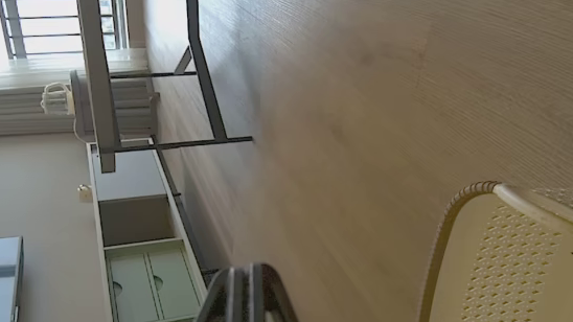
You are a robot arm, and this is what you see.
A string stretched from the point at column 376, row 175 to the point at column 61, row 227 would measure 2.0 m.
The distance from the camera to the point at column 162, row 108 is 3.0 m.
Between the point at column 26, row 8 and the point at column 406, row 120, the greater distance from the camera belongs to the point at column 26, row 8.
